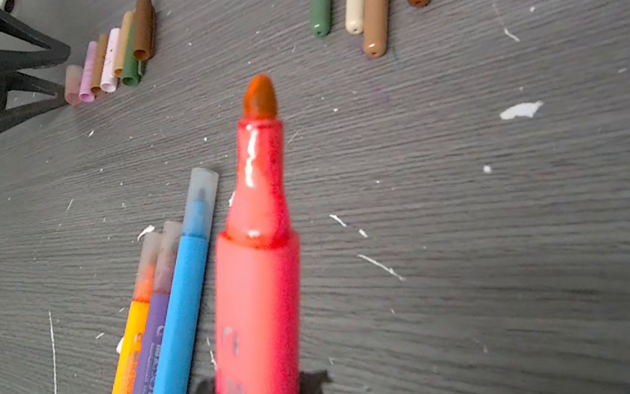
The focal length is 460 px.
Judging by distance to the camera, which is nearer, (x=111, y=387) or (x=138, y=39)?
(x=111, y=387)

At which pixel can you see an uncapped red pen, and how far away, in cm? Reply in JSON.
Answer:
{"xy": [258, 286], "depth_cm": 6.8}

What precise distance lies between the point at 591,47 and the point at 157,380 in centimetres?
22.0

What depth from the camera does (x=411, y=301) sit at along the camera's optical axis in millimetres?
177

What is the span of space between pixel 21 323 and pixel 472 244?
33.3cm

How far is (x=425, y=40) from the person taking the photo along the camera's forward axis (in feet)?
0.659

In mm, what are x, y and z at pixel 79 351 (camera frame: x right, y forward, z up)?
(-149, 287, -89)

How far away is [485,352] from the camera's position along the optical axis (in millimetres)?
160

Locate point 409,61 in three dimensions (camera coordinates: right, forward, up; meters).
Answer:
(0.040, 0.203, 0.056)

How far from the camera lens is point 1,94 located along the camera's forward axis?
1.225 feet

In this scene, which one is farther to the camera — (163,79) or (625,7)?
(163,79)

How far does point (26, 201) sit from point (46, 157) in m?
0.042

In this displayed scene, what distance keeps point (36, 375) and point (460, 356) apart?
11.09 inches

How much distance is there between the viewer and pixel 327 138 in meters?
0.218

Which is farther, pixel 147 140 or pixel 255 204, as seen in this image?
pixel 147 140

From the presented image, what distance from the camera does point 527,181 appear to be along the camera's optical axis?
16.5 cm

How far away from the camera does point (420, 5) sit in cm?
20.4

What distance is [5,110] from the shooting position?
0.375 meters
